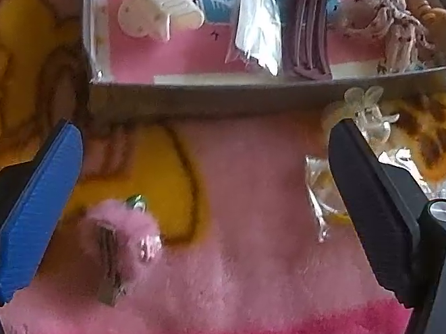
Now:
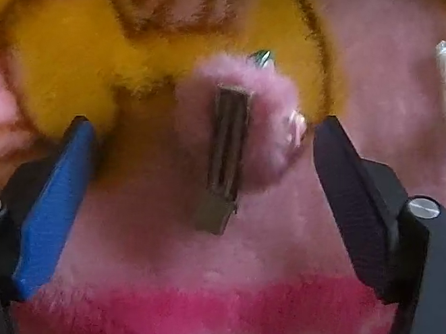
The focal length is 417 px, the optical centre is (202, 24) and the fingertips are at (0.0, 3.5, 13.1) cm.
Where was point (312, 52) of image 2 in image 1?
[184, 186]
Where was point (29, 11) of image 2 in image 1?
out of view
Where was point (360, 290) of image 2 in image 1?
out of view
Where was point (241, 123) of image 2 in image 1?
[112, 245]
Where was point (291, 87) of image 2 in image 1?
[150, 221]
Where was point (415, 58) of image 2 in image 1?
[274, 180]
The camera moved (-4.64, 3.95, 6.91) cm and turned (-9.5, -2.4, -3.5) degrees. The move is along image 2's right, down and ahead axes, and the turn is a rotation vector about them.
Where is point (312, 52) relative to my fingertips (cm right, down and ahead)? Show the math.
In image 1: (184, 186)
Lens distortion: small
Without the rotation = (184, 186) rotated by (9.5, 2.4, 3.5) degrees = (195, 110)
Shift in x = 195 - 312 = -117 px
Pixels from centre = 195 - 202 = -7 px
Depth = (focal length * move right - pixels from centre * move ahead) / shift = (417 * (-4.64) - (-7) * 6.91) / (-117) = (-1934.88 - (-48.37)) / (-117) = -1886.51 / (-117) = 16.1 cm
Right of the camera: about 4.4 cm
Down from the camera: about 1.1 cm
Offset = (right, down, depth) - fingertips = (4.4, 1.1, 16.1) - (0.0, 3.5, 13.1) = (4.4, -2.4, 3.0) cm
Between the fingers? no
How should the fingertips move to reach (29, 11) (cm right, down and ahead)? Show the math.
In image 1: out of view, so can't triangulate
Depth: about 13.1 cm
Right of the camera: about -5.8 cm
Down from the camera: about -0.5 cm
Offset = (right, down, depth) - fingertips = (-5.8, -0.5, 13.1) - (0.0, 3.5, 13.1) = (-5.8, -4.0, 0.0) cm
Between the fingers? no
